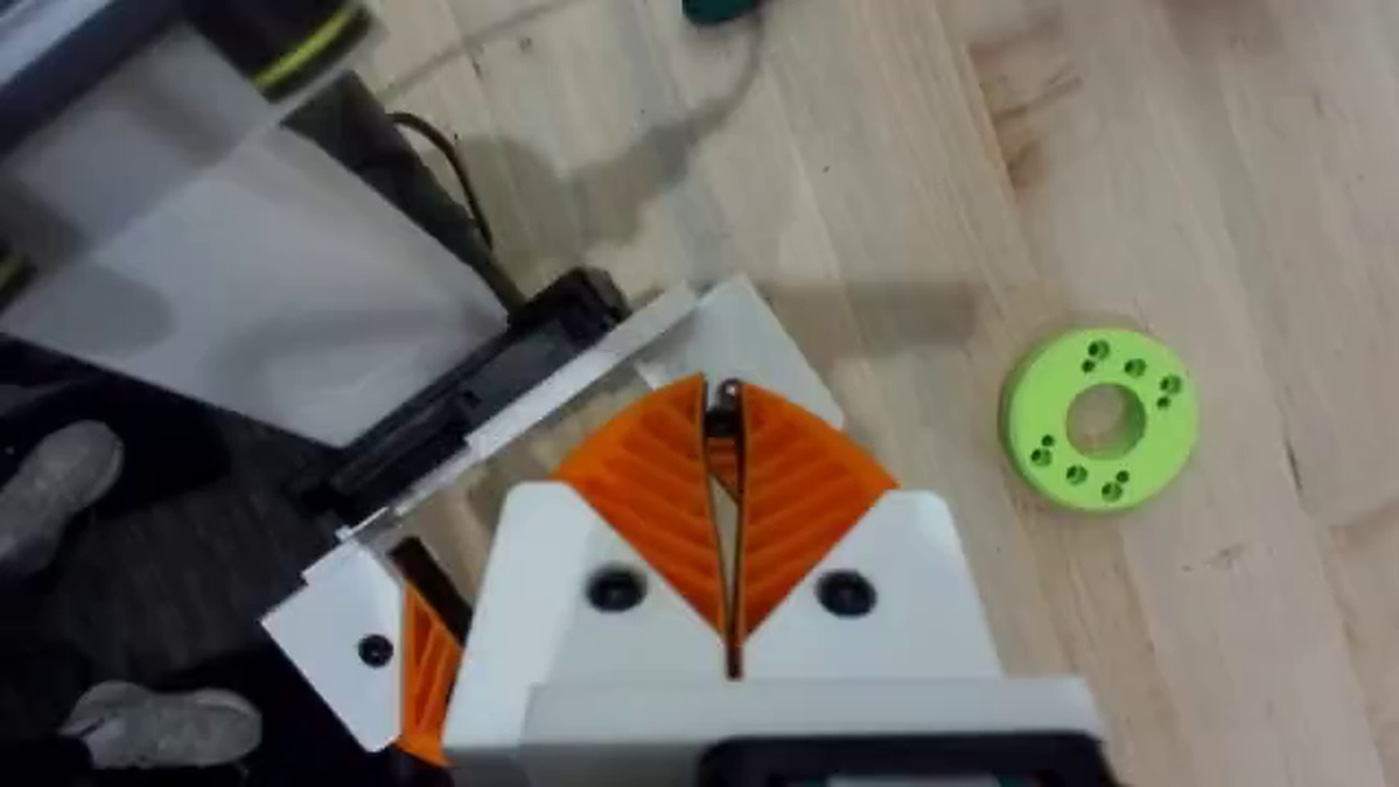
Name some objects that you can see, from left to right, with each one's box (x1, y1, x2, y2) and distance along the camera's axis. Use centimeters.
gray shoe: [0, 422, 122, 577]; 131.4 cm
gray shoe: [59, 682, 262, 770]; 140.6 cm
lime green ring: [1001, 328, 1198, 512]; 38.0 cm

